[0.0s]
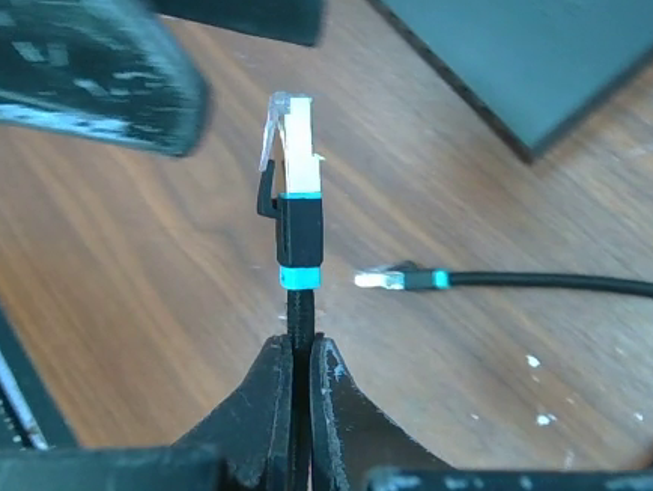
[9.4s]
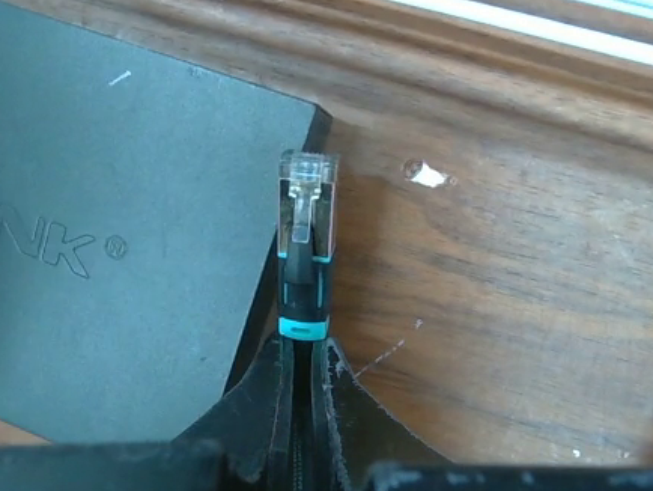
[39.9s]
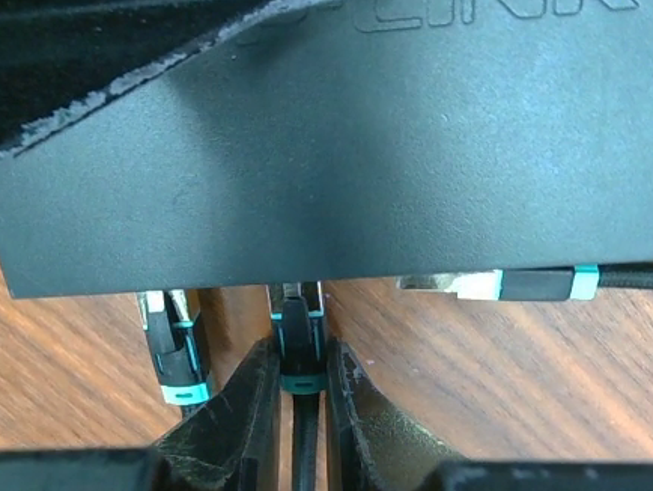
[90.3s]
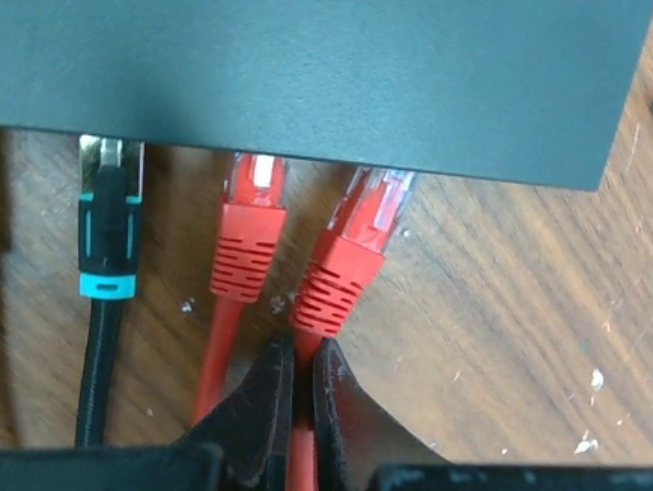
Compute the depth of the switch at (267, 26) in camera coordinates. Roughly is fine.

10 centimetres.

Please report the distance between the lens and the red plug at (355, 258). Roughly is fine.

13 centimetres.

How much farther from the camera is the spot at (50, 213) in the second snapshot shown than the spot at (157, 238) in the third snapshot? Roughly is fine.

3 centimetres.

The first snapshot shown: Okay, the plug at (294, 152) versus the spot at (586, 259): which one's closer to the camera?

The plug at (294, 152).

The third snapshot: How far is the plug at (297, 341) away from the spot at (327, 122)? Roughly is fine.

5 centimetres.

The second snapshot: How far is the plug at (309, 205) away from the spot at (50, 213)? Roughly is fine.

6 centimetres.

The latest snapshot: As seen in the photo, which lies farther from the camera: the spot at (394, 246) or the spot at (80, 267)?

The spot at (394, 246).

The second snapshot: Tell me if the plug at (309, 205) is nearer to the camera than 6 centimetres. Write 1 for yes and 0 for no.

0

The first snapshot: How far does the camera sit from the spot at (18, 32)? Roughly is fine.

8 centimetres.

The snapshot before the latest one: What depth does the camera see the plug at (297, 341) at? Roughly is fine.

13 centimetres.

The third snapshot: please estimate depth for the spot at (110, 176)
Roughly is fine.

11 centimetres.

